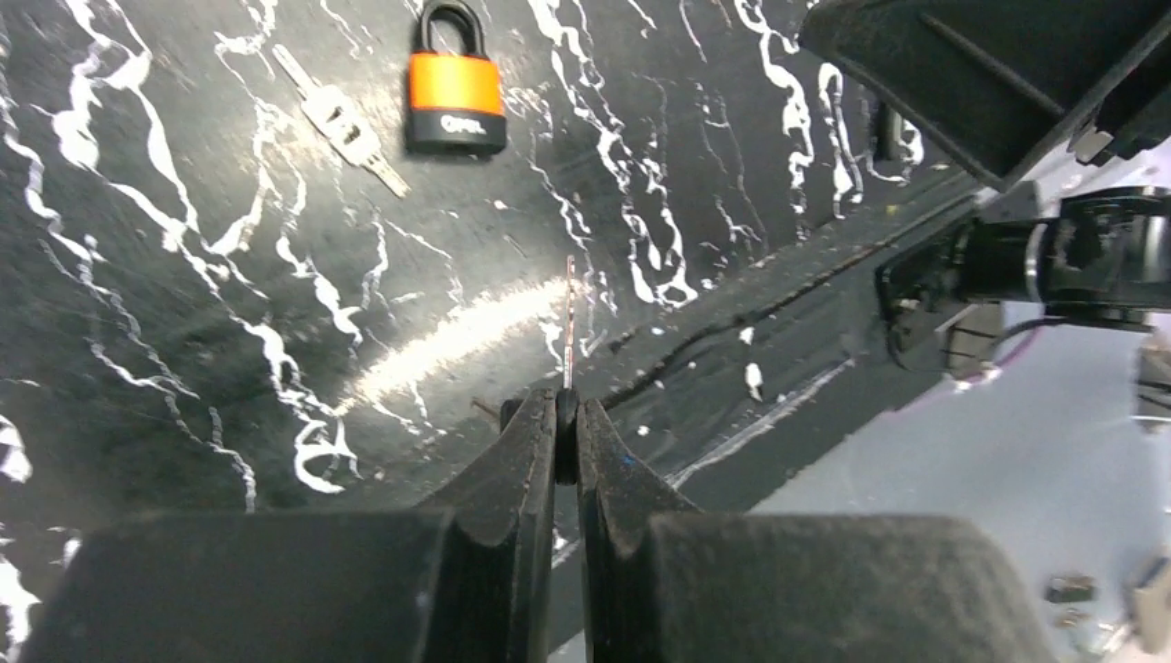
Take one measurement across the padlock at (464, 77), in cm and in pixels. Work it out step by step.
Actual size ≈ 4.2 cm
Edges: (409, 77), (499, 77)
Apparent size = 499 − 409 = 90 px
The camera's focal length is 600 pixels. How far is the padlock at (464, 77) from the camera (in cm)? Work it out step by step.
Depth = focal length × actual size / apparent size = 600 × 4.2 / 90 = 28.0 cm
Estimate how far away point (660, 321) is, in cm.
36.6
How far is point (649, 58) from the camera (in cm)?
34.2
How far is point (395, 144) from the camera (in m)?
0.289
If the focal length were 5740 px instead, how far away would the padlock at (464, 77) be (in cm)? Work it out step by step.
Depth = focal length × actual size / apparent size = 5740 × 4.2 / 90 = 267.9 cm
